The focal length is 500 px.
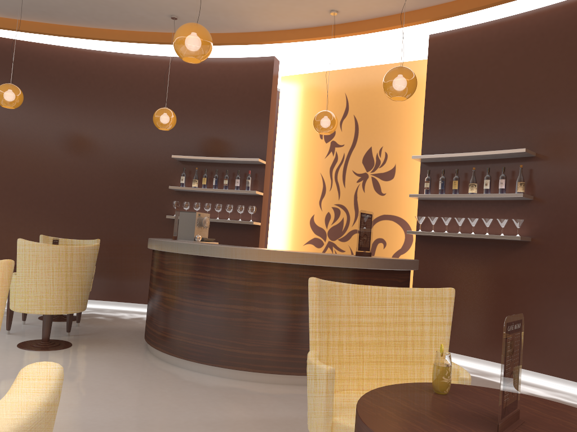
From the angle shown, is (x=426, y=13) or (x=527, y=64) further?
(x=426, y=13)

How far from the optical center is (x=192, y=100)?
24.3ft

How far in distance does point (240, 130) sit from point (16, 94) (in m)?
2.85

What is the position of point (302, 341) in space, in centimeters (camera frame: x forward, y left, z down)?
(412, -11, 104)

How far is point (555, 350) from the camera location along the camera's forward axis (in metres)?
4.75

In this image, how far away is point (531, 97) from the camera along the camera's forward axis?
5.15 meters

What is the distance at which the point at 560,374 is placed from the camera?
15.4ft

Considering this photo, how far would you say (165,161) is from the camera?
7.39 meters

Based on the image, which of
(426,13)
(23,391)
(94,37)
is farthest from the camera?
(94,37)

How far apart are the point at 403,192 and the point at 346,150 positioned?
1.07 metres

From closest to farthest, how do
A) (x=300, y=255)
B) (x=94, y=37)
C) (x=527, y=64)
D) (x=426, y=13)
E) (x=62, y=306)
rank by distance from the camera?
(x=300, y=255), (x=62, y=306), (x=527, y=64), (x=426, y=13), (x=94, y=37)

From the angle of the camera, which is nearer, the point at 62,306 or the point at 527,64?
the point at 62,306

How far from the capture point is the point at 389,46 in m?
6.67

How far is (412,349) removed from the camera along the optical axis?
2.51m

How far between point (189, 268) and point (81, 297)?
1.19 meters

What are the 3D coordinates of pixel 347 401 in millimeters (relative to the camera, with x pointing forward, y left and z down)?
(2314, -273, 860)

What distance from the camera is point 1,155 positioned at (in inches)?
283

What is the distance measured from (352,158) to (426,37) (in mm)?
1876

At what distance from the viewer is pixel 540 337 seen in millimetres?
4875

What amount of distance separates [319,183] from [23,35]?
4.85 m

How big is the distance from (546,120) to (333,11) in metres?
2.73

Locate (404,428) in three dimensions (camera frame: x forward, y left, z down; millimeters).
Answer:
(1416, -330, 603)

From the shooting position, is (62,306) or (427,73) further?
(427,73)
